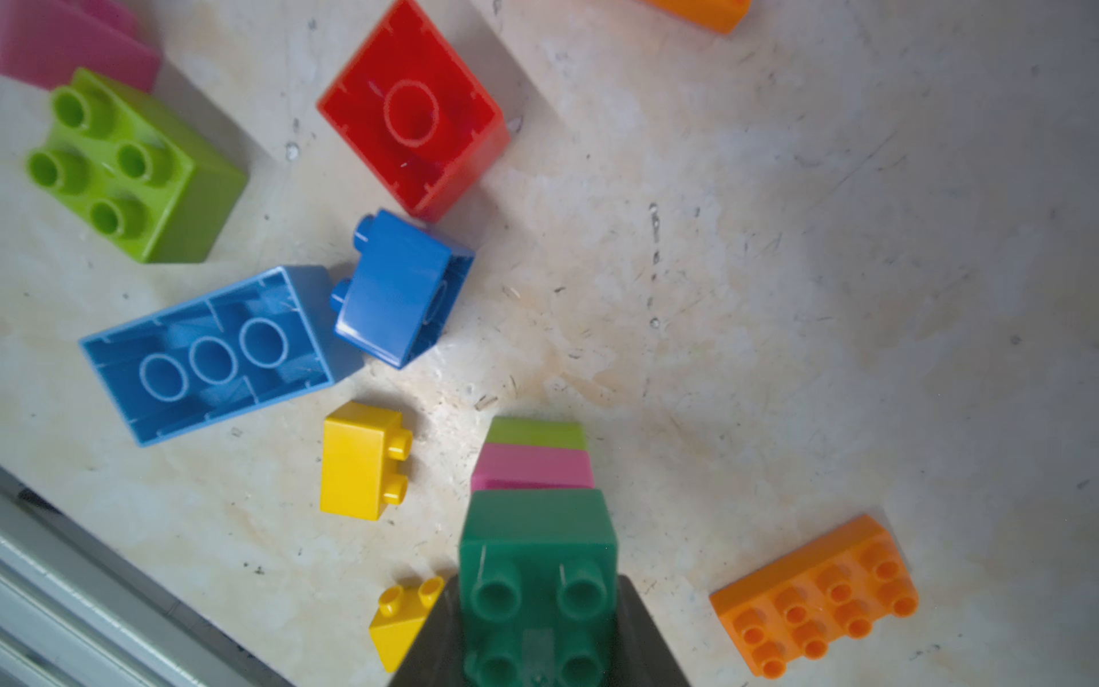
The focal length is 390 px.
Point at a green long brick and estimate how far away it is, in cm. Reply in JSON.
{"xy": [123, 163], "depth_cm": 9.7}
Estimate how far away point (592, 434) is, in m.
0.133
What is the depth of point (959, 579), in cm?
14.3
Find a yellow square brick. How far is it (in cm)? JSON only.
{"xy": [368, 442], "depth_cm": 12.0}
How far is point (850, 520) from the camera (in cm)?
13.8
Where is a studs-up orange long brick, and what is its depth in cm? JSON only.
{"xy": [818, 597], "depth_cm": 13.6}
